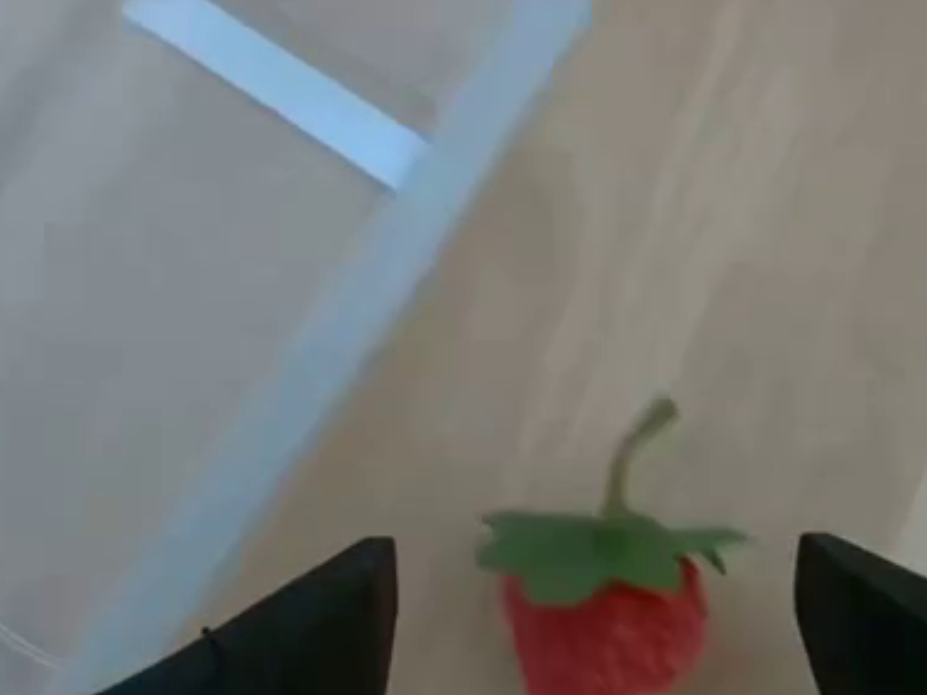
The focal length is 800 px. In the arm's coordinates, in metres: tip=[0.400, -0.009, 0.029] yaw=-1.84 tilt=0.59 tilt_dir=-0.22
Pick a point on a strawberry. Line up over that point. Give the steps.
Strawberry: pixel (602, 595)
Going straight down, the gripper lands at: (591, 571)
Offset right in the picture ≈ 0.002 m
Offset up in the picture ≈ -0.004 m
Picture right, in the arm's axes = (cos(yaw), sin(yaw)) = (cos(-1.84), sin(-1.84)) = (-0.266, -0.964)
Picture up, in the arm's axes = (-sin(yaw), cos(yaw)) = (0.964, -0.266)
Move = offset right × picture right + offset up × picture up = 0.002 × (-0.266, -0.964) + (-0.004) × (0.964, -0.266) = (-0.004, -0.001) m
Goal = tip + move = (0.400, -0.009) + (-0.004, -0.001) = (0.396, -0.010) m
Distance to move = √((-0.004)² + (-0.001)²) = 0.004 m
Lined up to begin with (within 0.02 m)? 0.004 < 0.02, so yes
